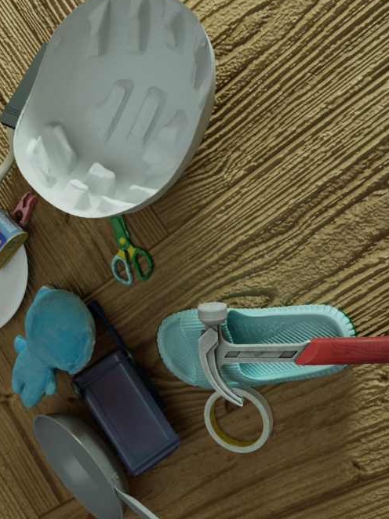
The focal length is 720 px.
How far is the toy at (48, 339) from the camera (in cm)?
106.1
